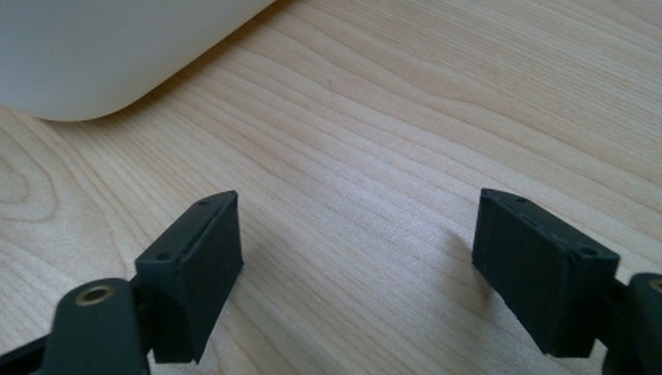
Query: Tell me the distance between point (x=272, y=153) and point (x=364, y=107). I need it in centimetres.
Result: approx. 4.4 centimetres
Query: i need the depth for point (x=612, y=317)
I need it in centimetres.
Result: approx. 6.2 centimetres
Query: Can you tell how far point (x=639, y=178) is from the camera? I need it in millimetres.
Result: approx. 127 millimetres
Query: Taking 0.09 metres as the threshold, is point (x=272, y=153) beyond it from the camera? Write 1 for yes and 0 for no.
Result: 1
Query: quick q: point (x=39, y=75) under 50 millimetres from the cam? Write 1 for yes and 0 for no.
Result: 0
